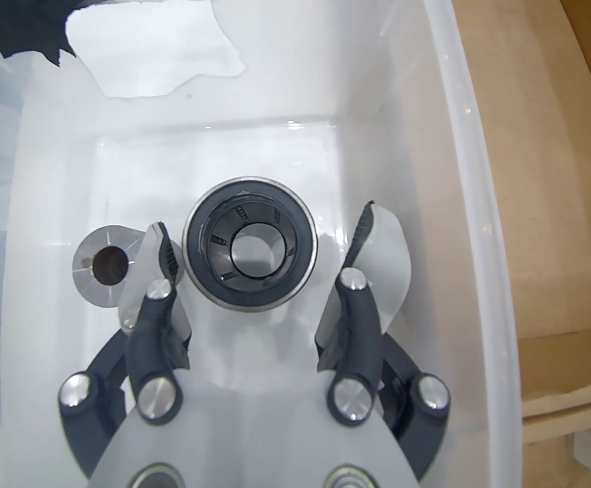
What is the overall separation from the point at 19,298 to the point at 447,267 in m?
0.246

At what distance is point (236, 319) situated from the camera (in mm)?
164

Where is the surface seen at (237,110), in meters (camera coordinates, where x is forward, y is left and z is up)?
(0.157, 0.038, 0.086)

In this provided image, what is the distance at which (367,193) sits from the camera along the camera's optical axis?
146 millimetres

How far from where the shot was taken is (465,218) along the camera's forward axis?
78mm

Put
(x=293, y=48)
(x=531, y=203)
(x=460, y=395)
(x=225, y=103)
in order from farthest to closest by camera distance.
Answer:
(x=531, y=203), (x=225, y=103), (x=293, y=48), (x=460, y=395)

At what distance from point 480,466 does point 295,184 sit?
0.149m

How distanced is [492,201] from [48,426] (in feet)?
0.862

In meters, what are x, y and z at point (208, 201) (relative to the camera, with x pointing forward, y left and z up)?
(0.100, 0.035, 0.017)

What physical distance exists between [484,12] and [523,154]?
12.2 centimetres

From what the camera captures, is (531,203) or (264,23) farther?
(531,203)

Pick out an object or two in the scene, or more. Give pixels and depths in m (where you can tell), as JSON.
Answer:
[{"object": "small silver disc", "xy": [103, 268], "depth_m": 0.114}, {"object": "short metal cylinder bearing", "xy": [252, 250], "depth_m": 0.167}, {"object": "clear plastic bin", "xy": [450, 121]}]

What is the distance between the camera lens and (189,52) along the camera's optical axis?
107mm

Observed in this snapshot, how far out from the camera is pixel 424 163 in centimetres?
9.4

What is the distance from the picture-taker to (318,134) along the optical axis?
0.175 meters

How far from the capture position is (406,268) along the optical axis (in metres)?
0.096

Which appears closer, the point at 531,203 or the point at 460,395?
the point at 460,395

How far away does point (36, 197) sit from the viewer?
6.15 inches
